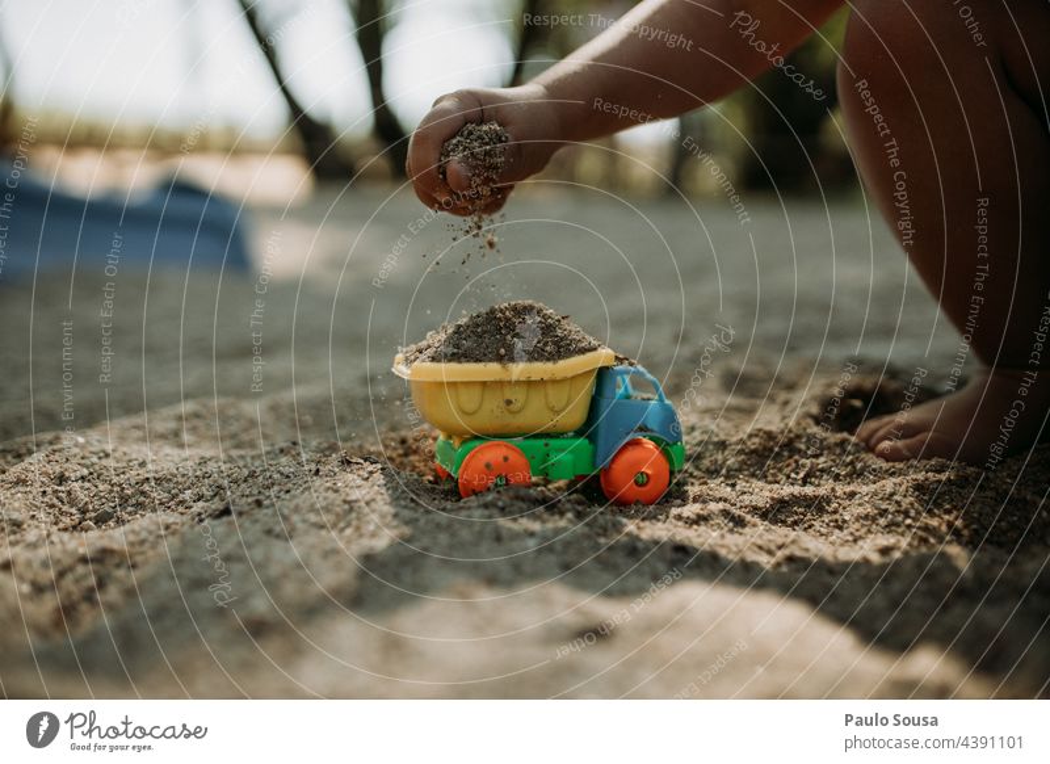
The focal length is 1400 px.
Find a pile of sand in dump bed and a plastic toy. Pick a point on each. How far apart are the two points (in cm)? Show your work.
Pile of sand in dump bed: pixel (505, 336), depth ≈ 77.8 cm
Plastic toy: pixel (549, 424), depth ≈ 78.2 cm
Offset in the image plane ≈ 5.5 cm
Depth offset = 78.2 - 77.8 = 0.4 cm
Total distance = √(offset in the image plane² + depth offset²) = √(5.5² + 0.4²) = 5.5 cm
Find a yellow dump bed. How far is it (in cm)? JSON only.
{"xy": [504, 395], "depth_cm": 76.9}
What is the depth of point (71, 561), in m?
0.713
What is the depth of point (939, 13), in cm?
82.3
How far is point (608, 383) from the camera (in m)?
0.803
